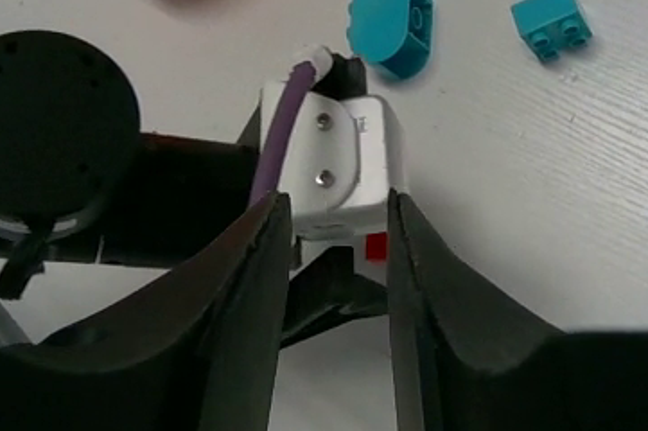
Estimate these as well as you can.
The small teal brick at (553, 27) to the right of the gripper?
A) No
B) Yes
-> B
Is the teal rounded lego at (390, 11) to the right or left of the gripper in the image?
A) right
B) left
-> A
